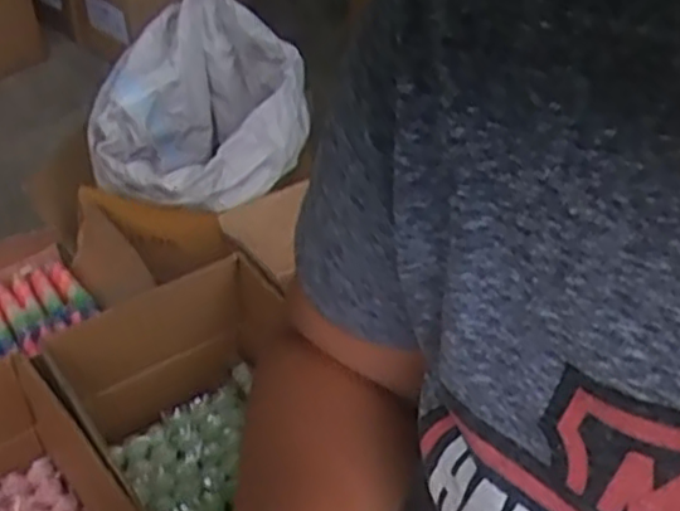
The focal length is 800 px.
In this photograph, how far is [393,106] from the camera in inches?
10.46

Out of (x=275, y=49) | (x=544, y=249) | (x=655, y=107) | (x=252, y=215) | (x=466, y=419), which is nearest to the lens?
(x=655, y=107)

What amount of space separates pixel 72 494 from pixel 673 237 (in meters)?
0.852

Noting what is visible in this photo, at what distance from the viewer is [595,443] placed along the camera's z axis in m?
0.238

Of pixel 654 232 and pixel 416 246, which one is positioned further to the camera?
pixel 416 246

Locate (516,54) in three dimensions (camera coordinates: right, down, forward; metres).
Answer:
(0.051, -0.058, 0.234)

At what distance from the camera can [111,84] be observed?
4.037 ft

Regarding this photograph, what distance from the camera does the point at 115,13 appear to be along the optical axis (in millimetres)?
2396

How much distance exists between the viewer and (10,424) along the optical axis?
0.930 meters

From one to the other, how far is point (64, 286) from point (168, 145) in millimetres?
280

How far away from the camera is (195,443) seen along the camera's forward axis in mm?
1007

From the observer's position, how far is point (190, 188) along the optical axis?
3.521 ft

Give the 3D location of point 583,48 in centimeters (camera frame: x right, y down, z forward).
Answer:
(6.8, -5.7, 22.5)

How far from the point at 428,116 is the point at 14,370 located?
0.749 metres

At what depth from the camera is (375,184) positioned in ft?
0.931

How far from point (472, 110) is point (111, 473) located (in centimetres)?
60.4

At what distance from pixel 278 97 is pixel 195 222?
218mm

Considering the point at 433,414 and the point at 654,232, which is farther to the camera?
the point at 433,414

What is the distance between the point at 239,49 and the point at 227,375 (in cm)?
54.2

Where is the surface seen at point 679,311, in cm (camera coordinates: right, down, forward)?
(9.2, 1.5, 21.7)

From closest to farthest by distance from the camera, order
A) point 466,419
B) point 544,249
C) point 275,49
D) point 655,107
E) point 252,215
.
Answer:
1. point 655,107
2. point 544,249
3. point 466,419
4. point 252,215
5. point 275,49

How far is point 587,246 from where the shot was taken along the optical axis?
0.229 metres

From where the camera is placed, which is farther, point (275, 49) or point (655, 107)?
point (275, 49)
